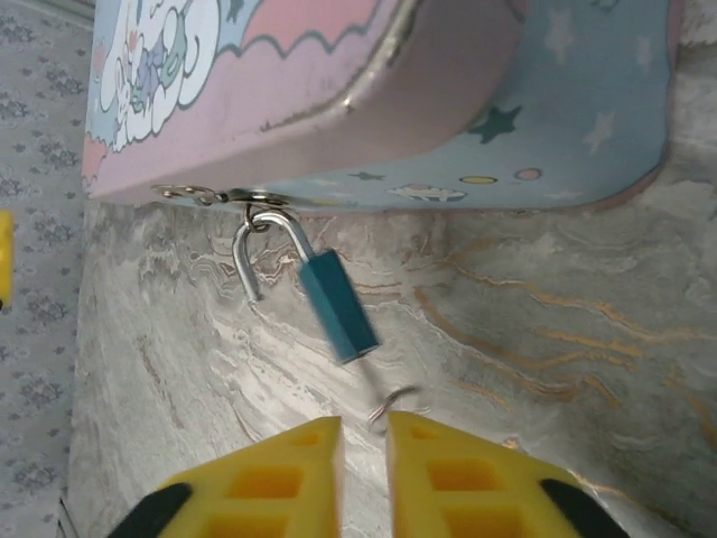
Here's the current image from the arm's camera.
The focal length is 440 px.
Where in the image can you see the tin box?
x=447, y=100
